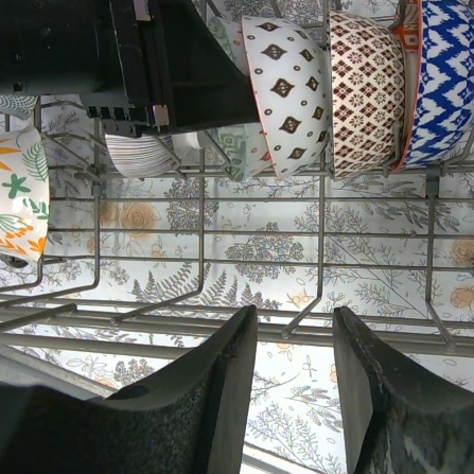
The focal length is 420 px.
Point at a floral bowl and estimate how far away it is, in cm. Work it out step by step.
Position in the image: (286, 63)
Edge pixels: (281, 20), (305, 166)
Size in the image = sqrt((305 - 281)^2 + (166 - 20)^2) = 148 px
Physical size ≈ 9.4 cm
Depth = focal length * physical size / size in the image = 420 * 9.4 / 148 = 26.7 cm
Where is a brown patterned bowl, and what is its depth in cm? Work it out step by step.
Position in the image: (367, 53)
Edge pixels: (366, 18), (370, 169)
Size in the image = sqrt((370 - 366)^2 + (169 - 18)^2) = 151 px
Physical size ≈ 9.4 cm
Depth = focal length * physical size / size in the image = 420 * 9.4 / 151 = 26.1 cm
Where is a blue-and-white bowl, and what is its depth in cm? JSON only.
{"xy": [452, 64], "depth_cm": 22.4}
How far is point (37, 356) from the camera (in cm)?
45.7
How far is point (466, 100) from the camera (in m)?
0.23
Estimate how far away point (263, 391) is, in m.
0.40
